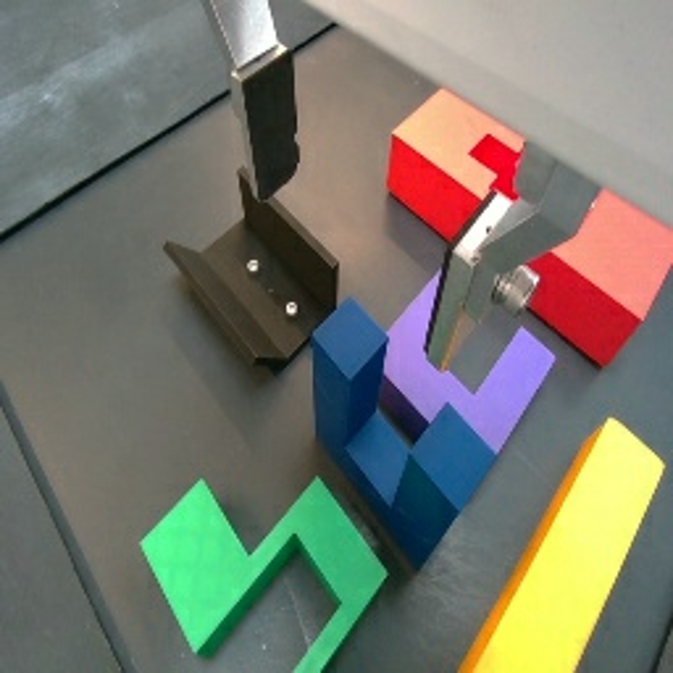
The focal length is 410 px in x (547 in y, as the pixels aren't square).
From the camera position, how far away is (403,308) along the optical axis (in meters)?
0.356

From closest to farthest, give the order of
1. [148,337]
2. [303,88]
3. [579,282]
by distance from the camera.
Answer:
[579,282], [148,337], [303,88]

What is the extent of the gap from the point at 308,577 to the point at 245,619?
0.140 feet

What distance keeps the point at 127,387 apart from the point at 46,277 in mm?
130

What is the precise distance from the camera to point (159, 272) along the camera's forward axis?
0.372 metres

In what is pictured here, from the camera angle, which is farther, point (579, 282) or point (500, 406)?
point (579, 282)

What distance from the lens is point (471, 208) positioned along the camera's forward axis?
0.350m

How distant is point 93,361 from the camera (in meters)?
0.332

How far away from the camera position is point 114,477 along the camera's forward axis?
290 millimetres

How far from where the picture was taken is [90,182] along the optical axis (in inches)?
16.72

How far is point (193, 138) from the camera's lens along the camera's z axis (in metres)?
0.457

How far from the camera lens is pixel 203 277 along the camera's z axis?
1.093ft

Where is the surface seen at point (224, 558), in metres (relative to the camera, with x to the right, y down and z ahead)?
(-0.061, 0.098, 0.239)

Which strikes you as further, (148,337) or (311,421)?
(148,337)

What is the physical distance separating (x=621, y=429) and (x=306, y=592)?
22.1 cm

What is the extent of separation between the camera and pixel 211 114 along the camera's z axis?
1.564 feet

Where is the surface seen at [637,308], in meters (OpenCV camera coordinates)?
(0.220, -0.014, 0.289)

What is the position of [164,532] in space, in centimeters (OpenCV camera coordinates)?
(-9.9, 8.9, 24.5)

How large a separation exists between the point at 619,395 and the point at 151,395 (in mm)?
368

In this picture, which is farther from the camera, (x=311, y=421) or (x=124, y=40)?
(x=124, y=40)

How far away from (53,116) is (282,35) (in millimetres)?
276

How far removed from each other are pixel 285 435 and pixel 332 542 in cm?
8.0

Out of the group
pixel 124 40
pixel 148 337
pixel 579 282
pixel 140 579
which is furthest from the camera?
pixel 124 40
